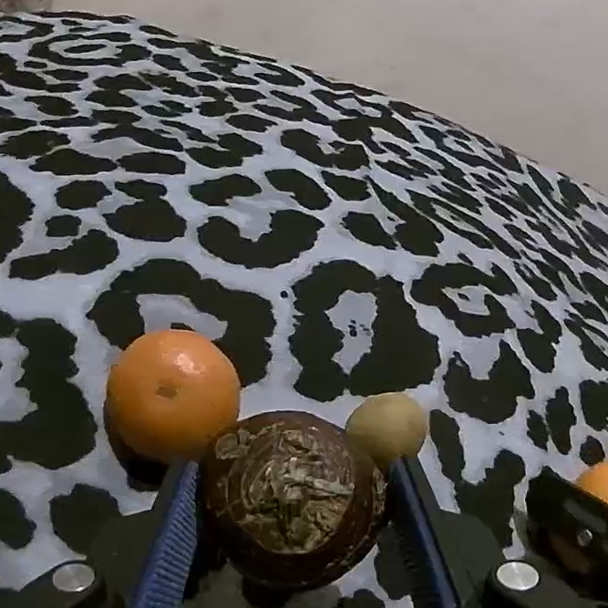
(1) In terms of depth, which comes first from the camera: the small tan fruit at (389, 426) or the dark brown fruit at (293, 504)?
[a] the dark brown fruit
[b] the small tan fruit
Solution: a
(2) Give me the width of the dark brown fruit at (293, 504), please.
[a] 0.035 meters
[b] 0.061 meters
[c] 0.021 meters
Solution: a
